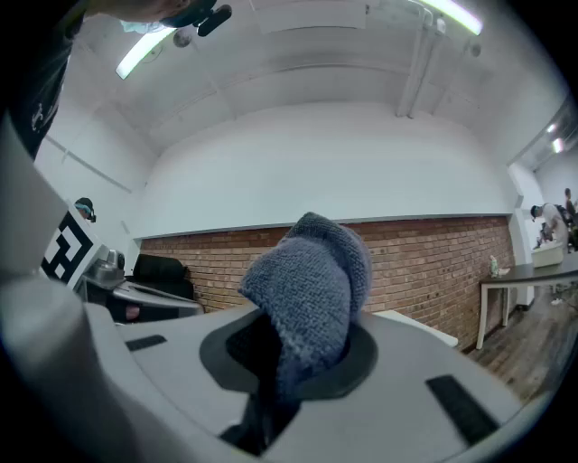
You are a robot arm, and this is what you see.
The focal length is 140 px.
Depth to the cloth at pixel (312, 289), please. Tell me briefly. Somewhere near 0.05 m.
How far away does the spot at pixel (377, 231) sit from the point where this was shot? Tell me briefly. Roughly 0.97 m from the viewpoint.
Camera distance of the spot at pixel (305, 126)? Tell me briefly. Looks like 1.25 m.
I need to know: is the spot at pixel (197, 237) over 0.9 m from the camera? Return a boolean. true
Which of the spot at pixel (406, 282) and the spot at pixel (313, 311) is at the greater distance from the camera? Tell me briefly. It would be the spot at pixel (406, 282).
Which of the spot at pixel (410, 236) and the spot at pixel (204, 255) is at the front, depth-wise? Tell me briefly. It's the spot at pixel (410, 236).
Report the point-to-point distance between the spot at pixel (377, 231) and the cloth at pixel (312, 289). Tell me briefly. It comes to 1.14 m.
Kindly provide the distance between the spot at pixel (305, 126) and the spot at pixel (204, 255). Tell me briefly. 1.69 m
